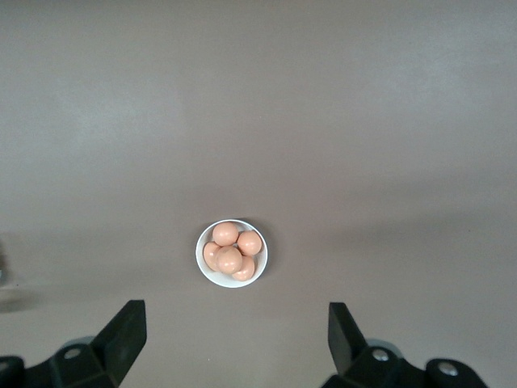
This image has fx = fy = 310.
Compared with the jaws, is the white bowl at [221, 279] on the left or the right? Reply in plain English. Answer: To reach the white bowl, the hand has to go left.
In gripper-forward terms, how far away is the white bowl from the tips (inches)? Reply in plain English. Answer: Depth-wise, along the approach, the white bowl lies in front of the fingers by 14.0 inches.
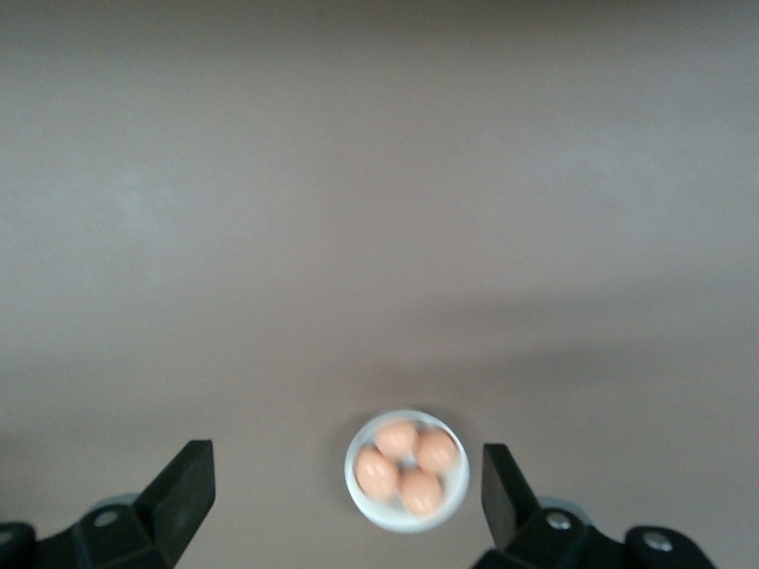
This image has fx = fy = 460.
Compared with the jaws, is the white bowl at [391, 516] on the left or the right? Reply in plain English. Answer: To reach the white bowl, the hand has to go right.
In gripper-forward terms, how far away is the white bowl from the tips (inches)? Reply in plain English. Answer: Depth-wise, along the approach, the white bowl lies in front of the fingers by 10.6 inches.
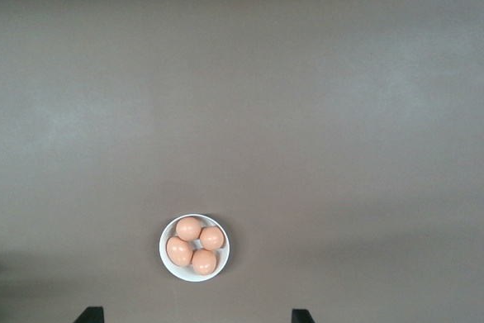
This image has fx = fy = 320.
Compared with the jaws, is the white bowl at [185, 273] on the left or the right? Reply in plain English. Answer: To reach the white bowl, the hand has to go left.
In gripper-forward terms, how far away is the white bowl from the tips (inches)? Reply in plain English. Answer: Depth-wise, along the approach, the white bowl lies in front of the fingers by 15.0 inches.
